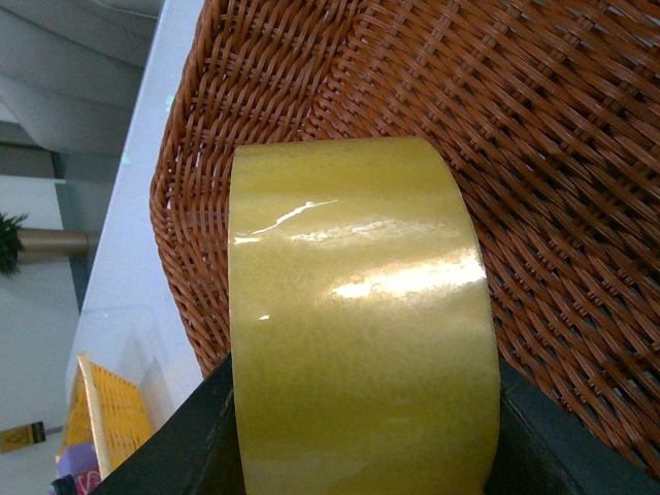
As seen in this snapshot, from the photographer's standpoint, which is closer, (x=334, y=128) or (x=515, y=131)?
(x=515, y=131)

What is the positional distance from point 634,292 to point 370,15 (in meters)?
0.16

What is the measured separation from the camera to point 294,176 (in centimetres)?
8.4

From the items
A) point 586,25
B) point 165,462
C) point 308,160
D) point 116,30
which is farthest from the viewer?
point 116,30

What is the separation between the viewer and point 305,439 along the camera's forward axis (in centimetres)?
6.8

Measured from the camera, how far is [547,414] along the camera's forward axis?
2.72 inches

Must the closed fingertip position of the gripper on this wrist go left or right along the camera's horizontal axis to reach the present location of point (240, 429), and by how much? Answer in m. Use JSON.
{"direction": "left", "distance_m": 0.023}

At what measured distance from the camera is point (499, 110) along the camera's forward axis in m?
0.15

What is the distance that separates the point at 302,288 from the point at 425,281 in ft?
0.07

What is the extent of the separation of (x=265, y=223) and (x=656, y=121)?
0.12 meters

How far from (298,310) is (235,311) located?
1.1cm

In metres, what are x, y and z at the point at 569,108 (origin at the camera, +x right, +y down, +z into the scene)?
(0.078, -0.047, 0.132)

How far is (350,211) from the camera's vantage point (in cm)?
7.9

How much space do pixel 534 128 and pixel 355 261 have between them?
0.10 metres

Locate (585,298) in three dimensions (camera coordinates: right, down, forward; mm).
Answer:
(82, 15, 130)

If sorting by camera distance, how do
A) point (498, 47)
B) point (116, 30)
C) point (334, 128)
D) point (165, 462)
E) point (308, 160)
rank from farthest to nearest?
point (116, 30), point (334, 128), point (498, 47), point (308, 160), point (165, 462)

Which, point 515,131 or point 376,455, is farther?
point 515,131

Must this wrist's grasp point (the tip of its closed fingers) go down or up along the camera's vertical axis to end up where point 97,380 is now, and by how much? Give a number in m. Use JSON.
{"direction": "down", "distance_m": 0.110}

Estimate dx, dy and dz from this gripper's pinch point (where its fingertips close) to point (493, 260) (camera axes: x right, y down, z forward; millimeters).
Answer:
(53, -19, 51)

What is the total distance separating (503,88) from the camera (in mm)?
149

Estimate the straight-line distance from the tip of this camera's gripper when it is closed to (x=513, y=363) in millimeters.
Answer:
74

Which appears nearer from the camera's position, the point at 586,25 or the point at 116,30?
the point at 586,25

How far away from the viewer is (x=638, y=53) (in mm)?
117

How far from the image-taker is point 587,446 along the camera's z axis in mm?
63

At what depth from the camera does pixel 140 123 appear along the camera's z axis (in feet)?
1.52

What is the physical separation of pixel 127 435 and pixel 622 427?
1.386ft

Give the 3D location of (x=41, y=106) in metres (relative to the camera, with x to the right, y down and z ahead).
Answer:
(-0.720, -0.364, 1.016)
